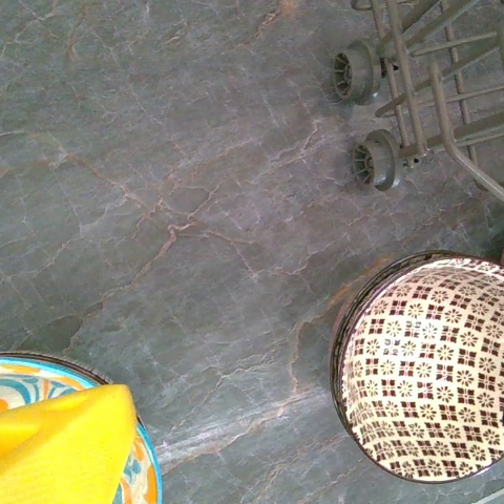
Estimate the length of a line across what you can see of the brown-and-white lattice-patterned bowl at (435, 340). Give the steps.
True size ≈ 11.2 cm
Edges: (375, 462), (496, 264)
Size in pixels = √((496 − 375)² + (462 − 264)²) = 232 px
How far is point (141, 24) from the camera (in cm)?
22.2
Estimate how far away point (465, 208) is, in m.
0.29
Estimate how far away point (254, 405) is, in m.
0.25
